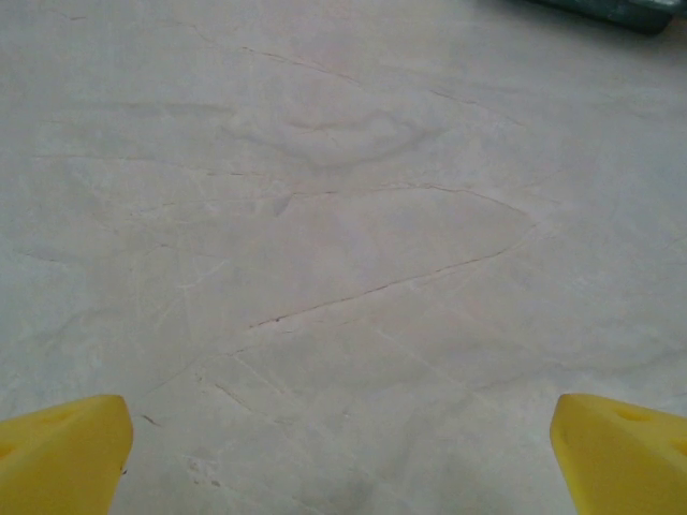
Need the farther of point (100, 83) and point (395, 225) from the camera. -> Point (100, 83)
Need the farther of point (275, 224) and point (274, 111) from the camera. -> Point (274, 111)
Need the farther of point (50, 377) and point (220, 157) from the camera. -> Point (220, 157)
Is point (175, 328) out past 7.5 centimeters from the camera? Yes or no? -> Yes
